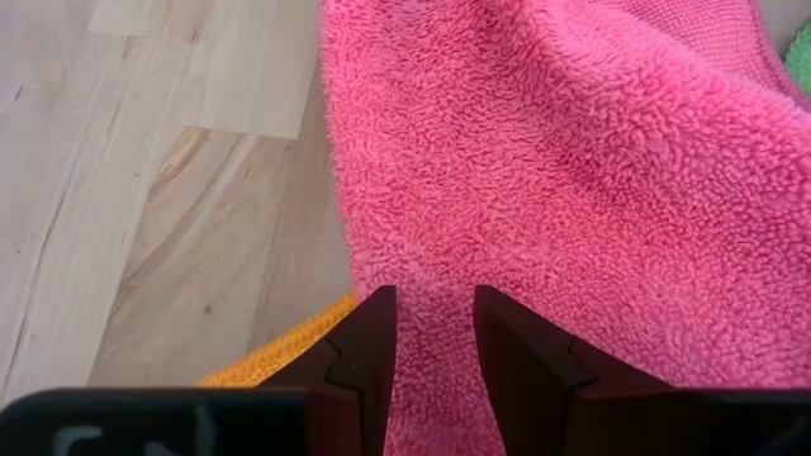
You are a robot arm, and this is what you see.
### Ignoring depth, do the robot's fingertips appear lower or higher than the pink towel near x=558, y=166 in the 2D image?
In the 2D image, the robot's fingertips appear lower than the pink towel near x=558, y=166.

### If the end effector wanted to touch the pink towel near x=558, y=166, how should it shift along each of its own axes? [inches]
The end effector reaches the pink towel near x=558, y=166 with its fingertips after moving 1.5 inches right, 1.1 inches up and 1.3 inches forward.

